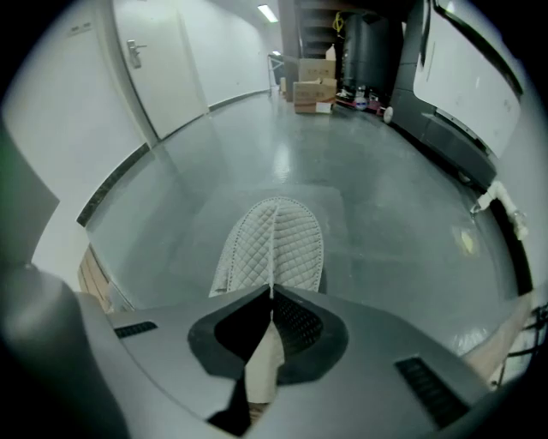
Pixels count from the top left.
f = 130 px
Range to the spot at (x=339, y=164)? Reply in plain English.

The distance between the lens and the spot at (x=339, y=164) is 0.34 m.

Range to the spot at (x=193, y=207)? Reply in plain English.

The distance between the lens and the spot at (x=193, y=207) is 0.30 m.

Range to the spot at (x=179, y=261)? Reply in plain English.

The distance between the lens and the spot at (x=179, y=261) is 0.22 m.

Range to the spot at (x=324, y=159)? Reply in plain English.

The distance between the lens and the spot at (x=324, y=159) is 0.36 m.

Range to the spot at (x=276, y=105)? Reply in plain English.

The distance between the lens and the spot at (x=276, y=105) is 1.05 m.

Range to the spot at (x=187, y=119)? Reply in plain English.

The distance between the lens and the spot at (x=187, y=119) is 1.17 m.

